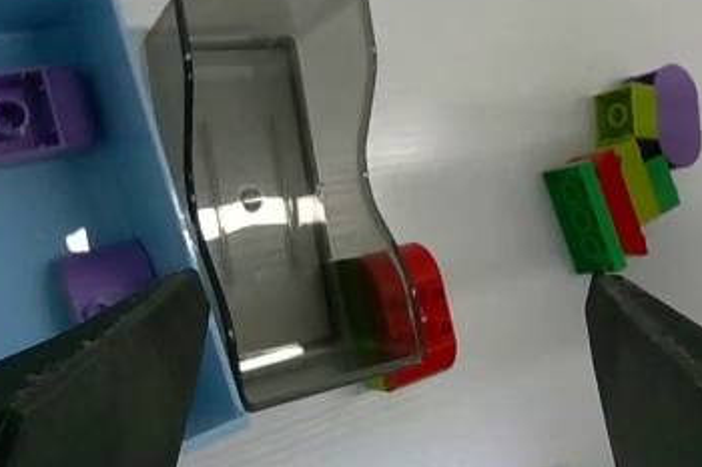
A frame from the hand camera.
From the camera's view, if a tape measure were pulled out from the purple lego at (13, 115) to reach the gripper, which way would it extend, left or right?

right

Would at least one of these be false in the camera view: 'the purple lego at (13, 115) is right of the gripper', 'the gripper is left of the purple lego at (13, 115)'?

yes

